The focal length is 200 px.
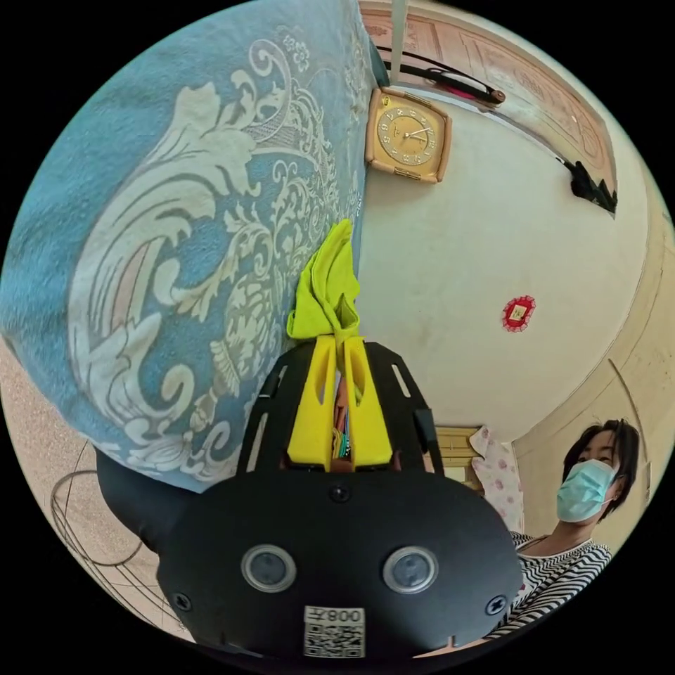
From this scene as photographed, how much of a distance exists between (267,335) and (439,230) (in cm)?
112.2

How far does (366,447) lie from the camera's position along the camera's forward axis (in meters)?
0.065

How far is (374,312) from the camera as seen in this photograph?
1.310 metres

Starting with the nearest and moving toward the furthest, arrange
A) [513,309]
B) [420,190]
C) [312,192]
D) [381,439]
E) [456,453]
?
[381,439], [312,192], [420,190], [513,309], [456,453]

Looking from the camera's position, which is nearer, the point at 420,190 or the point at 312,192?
the point at 312,192

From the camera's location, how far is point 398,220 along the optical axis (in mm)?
902

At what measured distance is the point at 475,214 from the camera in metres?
0.778

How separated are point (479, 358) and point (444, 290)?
74.8 cm

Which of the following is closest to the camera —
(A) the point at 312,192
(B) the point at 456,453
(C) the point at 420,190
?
(A) the point at 312,192

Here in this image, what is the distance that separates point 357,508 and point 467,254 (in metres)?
1.293

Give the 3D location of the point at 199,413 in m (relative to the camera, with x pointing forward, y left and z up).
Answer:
(0.090, 0.077, -0.039)

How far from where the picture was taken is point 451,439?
2.012 meters

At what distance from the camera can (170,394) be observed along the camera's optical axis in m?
0.069

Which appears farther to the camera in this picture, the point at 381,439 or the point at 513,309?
the point at 513,309

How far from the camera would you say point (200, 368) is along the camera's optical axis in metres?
0.088

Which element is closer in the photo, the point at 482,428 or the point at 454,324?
the point at 454,324

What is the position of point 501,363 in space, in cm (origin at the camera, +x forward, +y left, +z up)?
(140.0, -145.1, -17.9)

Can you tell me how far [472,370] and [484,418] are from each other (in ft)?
3.437

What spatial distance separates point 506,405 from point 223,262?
2747 millimetres

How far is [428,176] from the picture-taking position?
65.5 centimetres

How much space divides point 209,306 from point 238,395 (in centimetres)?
7.1

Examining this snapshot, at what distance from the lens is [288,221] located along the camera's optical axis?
0.552 feet

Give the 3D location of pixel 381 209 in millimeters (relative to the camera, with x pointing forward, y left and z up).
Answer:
(880, -224, 694)
